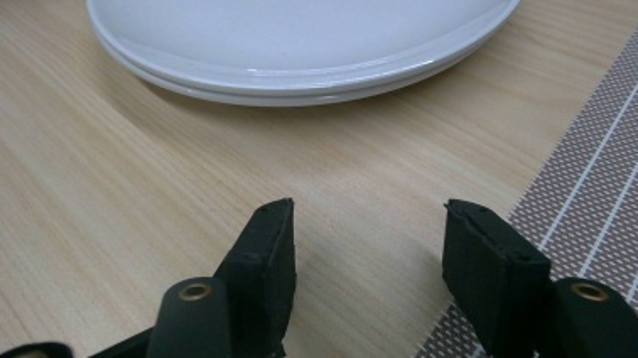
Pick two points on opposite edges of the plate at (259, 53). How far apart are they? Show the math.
Physical span ≈ 13.7 cm
Opposite edges: (110, 53), (470, 53)
Apparent span = 470 - 110 = 360 px
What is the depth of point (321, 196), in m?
0.13
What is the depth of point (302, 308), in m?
0.11
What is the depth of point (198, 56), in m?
0.16
